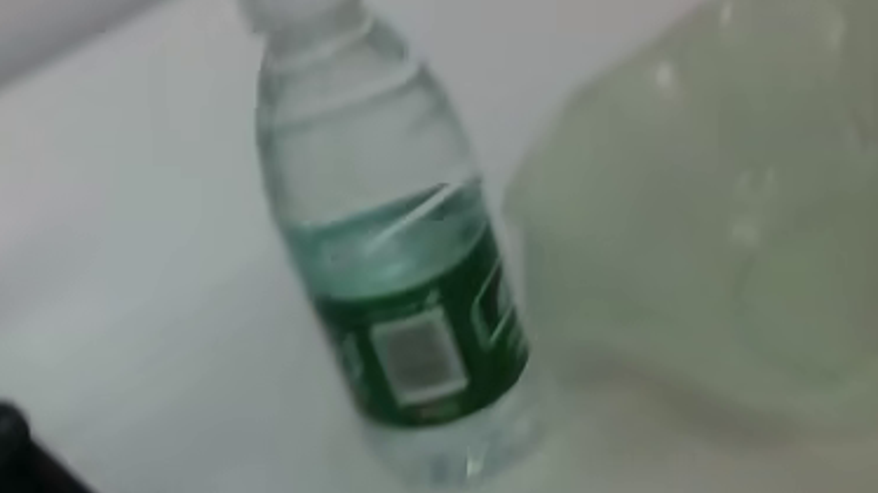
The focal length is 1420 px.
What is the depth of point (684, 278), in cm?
47.6
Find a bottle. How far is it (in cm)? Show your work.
Location: (367, 163)
Opposite edges: (286, 238), (473, 158)
Span in the image = sqrt((473 - 286)**2 + (238 - 158)**2) = 203 px
True span ~ 5.6 cm
Distance from the camera = focal length * true span / span in the image = 1420 * 5.6 / 203 = 39.2 cm
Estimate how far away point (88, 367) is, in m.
0.57
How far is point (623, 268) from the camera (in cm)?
46.8
